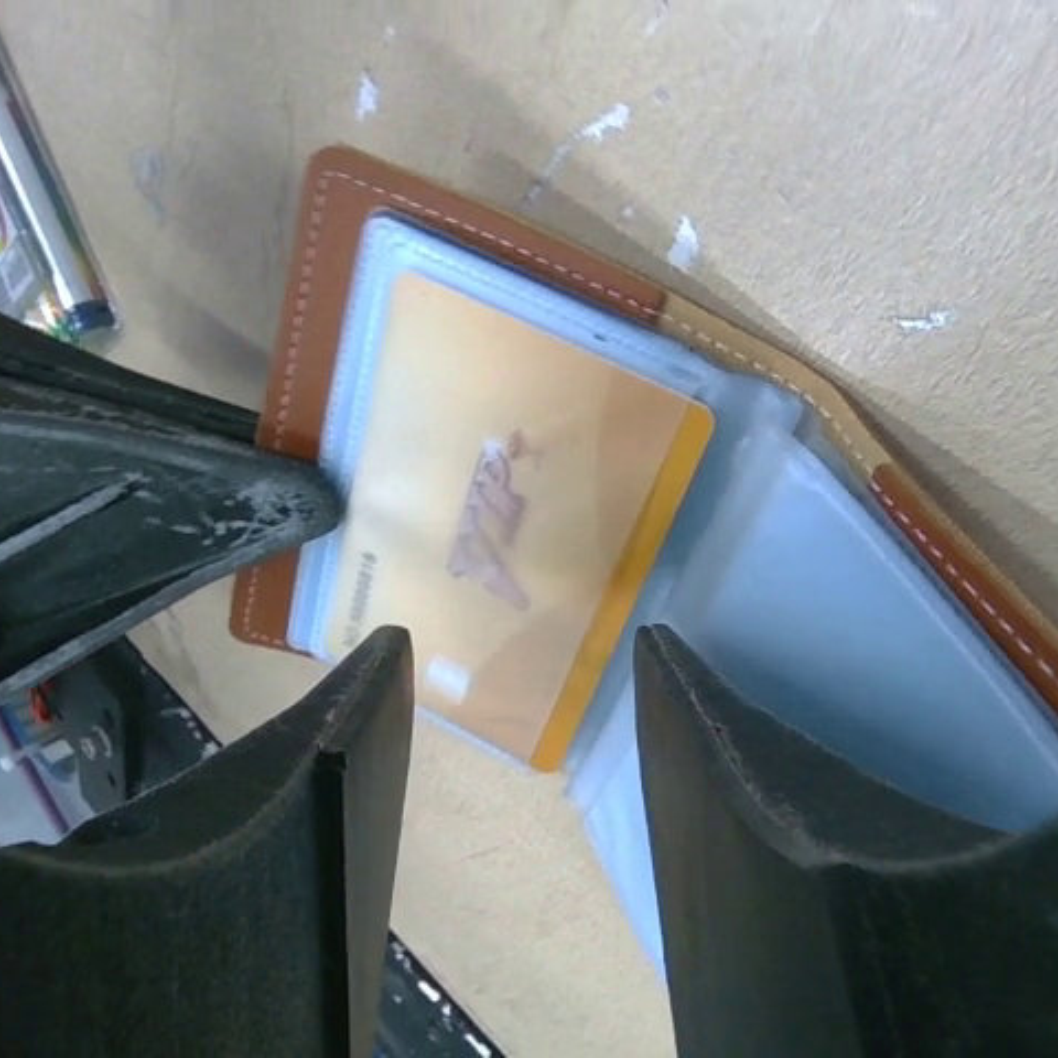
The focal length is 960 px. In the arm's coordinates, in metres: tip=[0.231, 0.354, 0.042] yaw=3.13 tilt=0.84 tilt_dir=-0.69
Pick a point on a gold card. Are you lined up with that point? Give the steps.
Gold card: pixel (530, 450)
Spot straight below the gripper: (579, 609)
Error right in the image ≈ -0.006 m
Error up in the image ≈ 0.027 m
Image right, in the arm's axes = (cos(yaw), sin(yaw)) = (cos(3.13), sin(3.13)) = (-1.000, 0.012)
Image up, in the arm's axes = (-sin(yaw), cos(yaw)) = (-0.012, -1.000)
Move = error right × image right + error up × image up = -0.006 × (-1.000, 0.012) + 0.027 × (-0.012, -1.000) = (0.006, -0.027) m
Target = tip + move = (0.231, 0.354) + (0.006, -0.027) = (0.237, 0.327) m
Length of the move = √(0.006² + (-0.027)²) = 0.028 m
Lined up (within 0.02 m)? 0.028 ≥ 0.02, so no
